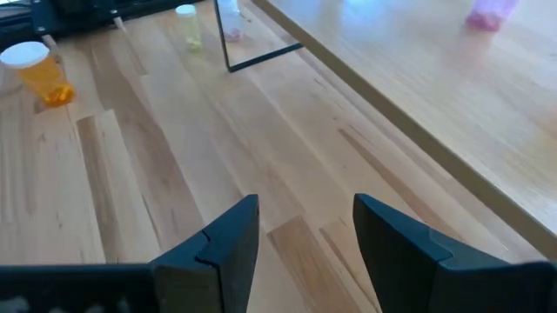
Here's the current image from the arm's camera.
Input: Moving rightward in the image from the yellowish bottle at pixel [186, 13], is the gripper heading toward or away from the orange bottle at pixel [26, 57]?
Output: away from
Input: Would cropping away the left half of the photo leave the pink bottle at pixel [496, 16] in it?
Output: yes
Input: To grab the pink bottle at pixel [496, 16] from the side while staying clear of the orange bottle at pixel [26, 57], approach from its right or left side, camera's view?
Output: right
